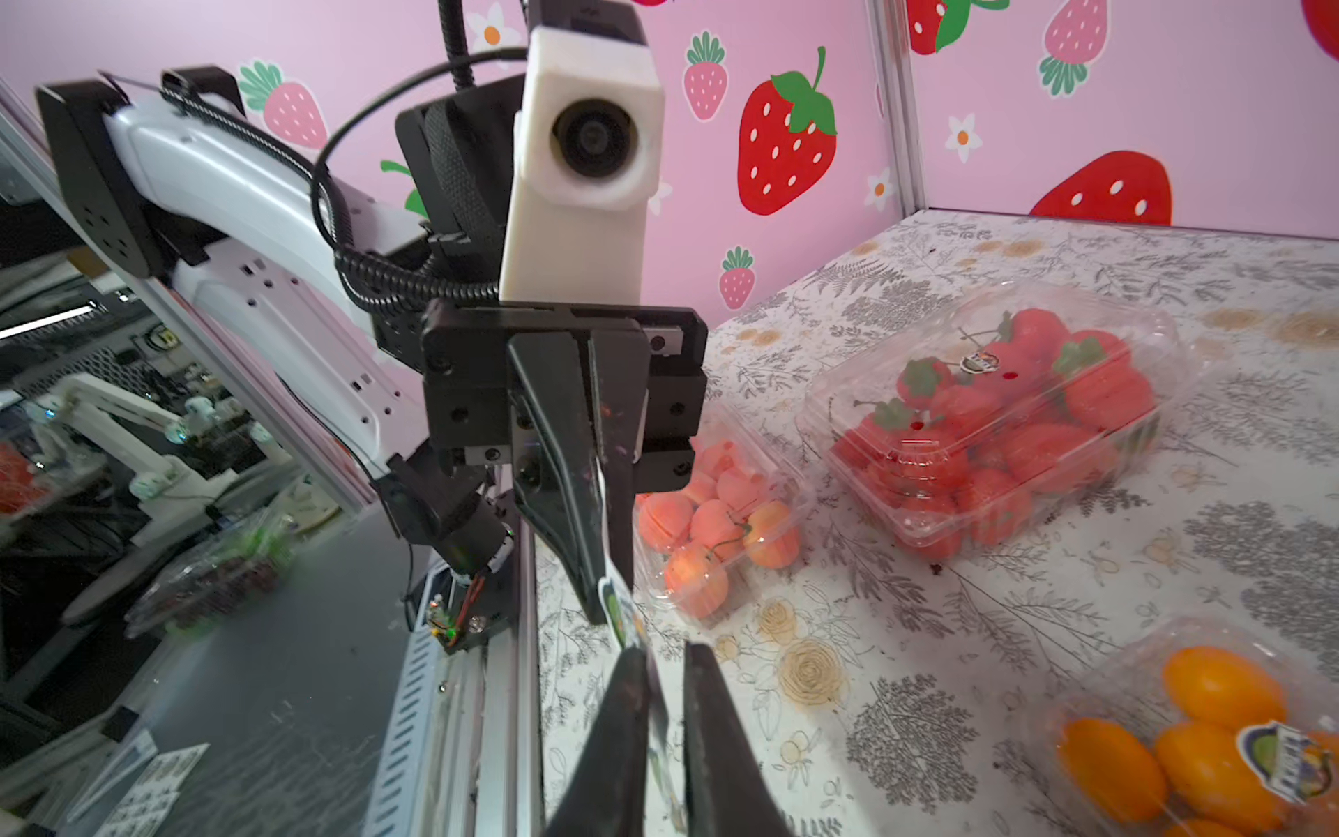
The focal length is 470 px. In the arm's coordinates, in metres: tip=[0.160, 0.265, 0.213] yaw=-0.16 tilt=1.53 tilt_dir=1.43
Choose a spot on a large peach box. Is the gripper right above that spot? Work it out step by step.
Large peach box: pixel (716, 522)
Spot straight below the gripper: below the image
Error right in the image: about -0.018 m
Error up in the image: about 0.204 m
Image right, in the arm's axes = (cos(yaw), sin(yaw)) = (cos(-0.16), sin(-0.16)) = (0.987, -0.159)
Image up, in the arm's axes = (-sin(yaw), cos(yaw)) = (0.159, 0.987)
Move = error right * image right + error up * image up = -0.018 * (0.987, -0.159) + 0.204 * (0.159, 0.987) = (0.015, 0.204) m
New position = tip + move = (0.160, 0.265) + (0.015, 0.204) = (0.175, 0.469) m
Distance to move = sqrt(0.015^2 + 0.204^2) = 0.205 m
Lined up (within 0.02 m)? 0.205 >= 0.02, so no
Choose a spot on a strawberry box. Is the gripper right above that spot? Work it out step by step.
Strawberry box: pixel (999, 435)
Spot straight below the gripper: below the image
Error right in the image: about 0.171 m
Error up in the image: about 0.194 m
Image right, in the arm's axes = (cos(yaw), sin(yaw)) = (cos(-0.16), sin(-0.16)) = (0.987, -0.159)
Image up, in the arm's axes = (-sin(yaw), cos(yaw)) = (0.159, 0.987)
Move = error right * image right + error up * image up = 0.171 * (0.987, -0.159) + 0.194 * (0.159, 0.987) = (0.200, 0.164) m
New position = tip + move = (0.160, 0.265) + (0.200, 0.164) = (0.360, 0.429) m
Distance to move = sqrt(0.200^2 + 0.164^2) = 0.259 m
Lined up (within 0.02 m)? 0.259 >= 0.02, so no
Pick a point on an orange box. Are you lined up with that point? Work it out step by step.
Orange box: pixel (1196, 725)
Spot straight below the gripper: below the image
Error right in the image: about 0.158 m
Error up in the image: about 0.049 m
Image right, in the arm's axes = (cos(yaw), sin(yaw)) = (cos(-0.16), sin(-0.16)) = (0.987, -0.159)
Image up, in the arm's axes = (-sin(yaw), cos(yaw)) = (0.159, 0.987)
Move = error right * image right + error up * image up = 0.158 * (0.987, -0.159) + 0.049 * (0.159, 0.987) = (0.164, 0.023) m
New position = tip + move = (0.160, 0.265) + (0.164, 0.023) = (0.324, 0.288) m
Distance to move = sqrt(0.164^2 + 0.023^2) = 0.166 m
Lined up (within 0.02 m)? 0.166 >= 0.02, so no
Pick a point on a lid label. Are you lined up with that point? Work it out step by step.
Lid label: pixel (978, 362)
Spot straight below the gripper: below the image
Error right in the image: about 0.177 m
Error up in the image: about 0.225 m
Image right, in the arm's axes = (cos(yaw), sin(yaw)) = (cos(-0.16), sin(-0.16)) = (0.987, -0.159)
Image up, in the arm's axes = (-sin(yaw), cos(yaw)) = (0.159, 0.987)
Move = error right * image right + error up * image up = 0.177 * (0.987, -0.159) + 0.225 * (0.159, 0.987) = (0.210, 0.194) m
New position = tip + move = (0.160, 0.265) + (0.210, 0.194) = (0.370, 0.459) m
Distance to move = sqrt(0.210^2 + 0.194^2) = 0.286 m
Lined up (within 0.02 m)? 0.286 >= 0.02, so no
